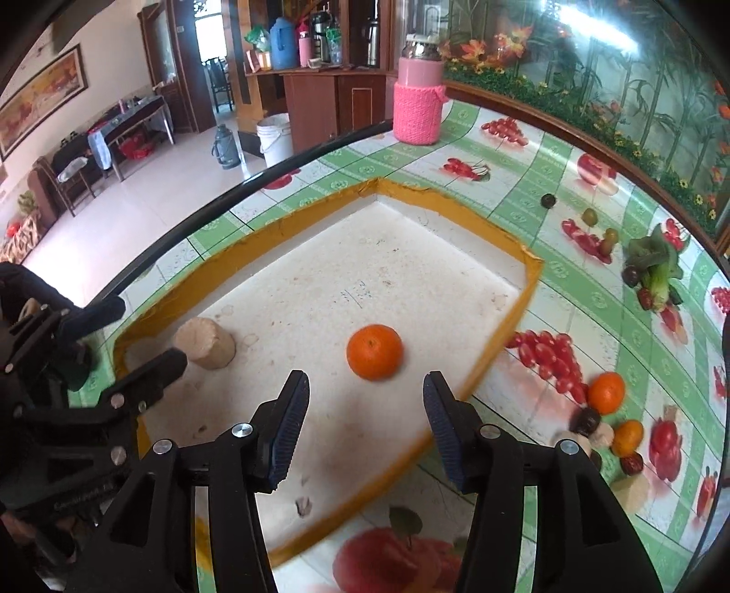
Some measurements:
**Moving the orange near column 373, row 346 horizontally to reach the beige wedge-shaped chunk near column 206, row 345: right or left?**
left

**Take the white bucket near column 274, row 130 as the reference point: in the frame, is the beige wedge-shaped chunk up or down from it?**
down

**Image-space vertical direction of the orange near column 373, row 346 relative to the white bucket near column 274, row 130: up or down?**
down

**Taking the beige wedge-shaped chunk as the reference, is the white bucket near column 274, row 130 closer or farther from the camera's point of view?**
farther

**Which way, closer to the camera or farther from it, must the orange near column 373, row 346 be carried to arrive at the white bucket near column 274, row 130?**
farther

